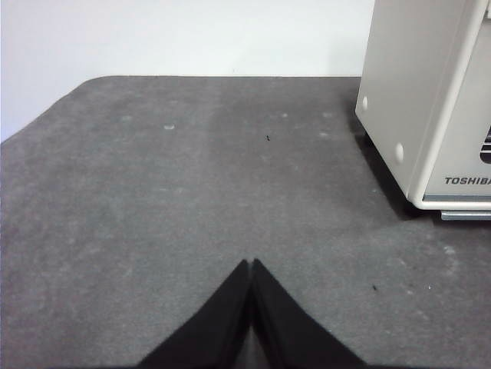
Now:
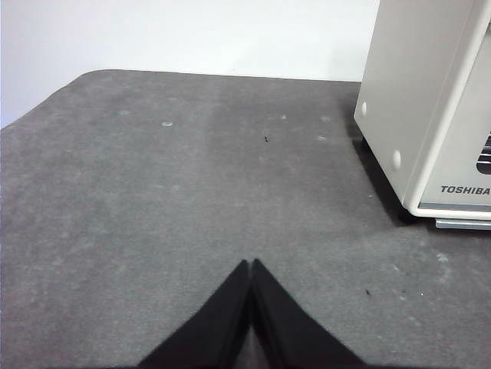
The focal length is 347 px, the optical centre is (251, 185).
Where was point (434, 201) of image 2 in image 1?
[439, 193]
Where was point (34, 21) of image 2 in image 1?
[35, 31]
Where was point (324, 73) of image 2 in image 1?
[325, 69]
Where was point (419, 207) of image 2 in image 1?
[424, 199]
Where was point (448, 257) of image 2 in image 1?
[455, 250]
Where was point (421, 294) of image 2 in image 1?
[429, 287]
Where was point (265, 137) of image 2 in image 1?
[267, 136]
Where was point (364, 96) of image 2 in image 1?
[364, 91]
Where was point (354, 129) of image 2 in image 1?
[355, 124]
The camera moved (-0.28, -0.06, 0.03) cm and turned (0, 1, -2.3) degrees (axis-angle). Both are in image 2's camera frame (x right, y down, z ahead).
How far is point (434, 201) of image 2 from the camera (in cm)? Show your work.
Match in image 1: (439, 193)
Lens distortion: small
With the camera's turn undone = (439, 193) rotated by (0, -1, 2.3) degrees = (431, 200)
Shift in x = 431 - 434 = -3 px, too small to triangulate
Estimated depth ≈ 29.6 cm
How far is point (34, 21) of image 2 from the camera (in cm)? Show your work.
Match in image 1: (35, 31)
Lens distortion: small
With the camera's turn undone = (35, 31) rotated by (0, -1, 2.3) degrees = (33, 21)
Shift in x = 33 - 34 = -1 px, too small to triangulate
Estimated depth ≈ 64.9 cm
